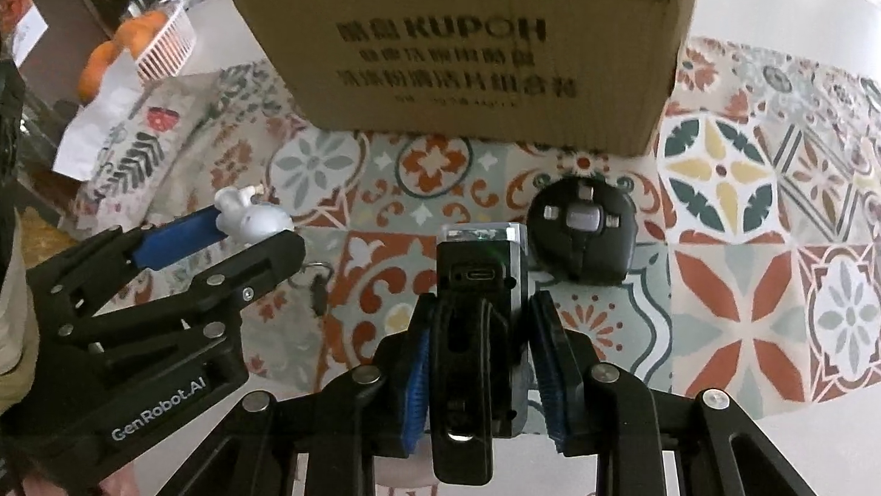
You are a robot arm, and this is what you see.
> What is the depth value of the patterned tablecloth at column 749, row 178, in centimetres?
19.4 centimetres.
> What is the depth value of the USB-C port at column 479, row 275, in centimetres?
10.9 centimetres.
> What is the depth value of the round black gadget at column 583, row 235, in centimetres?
16.6 centimetres.
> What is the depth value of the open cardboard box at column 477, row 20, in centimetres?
14.6 centimetres.
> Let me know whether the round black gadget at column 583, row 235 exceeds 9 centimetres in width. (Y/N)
N.
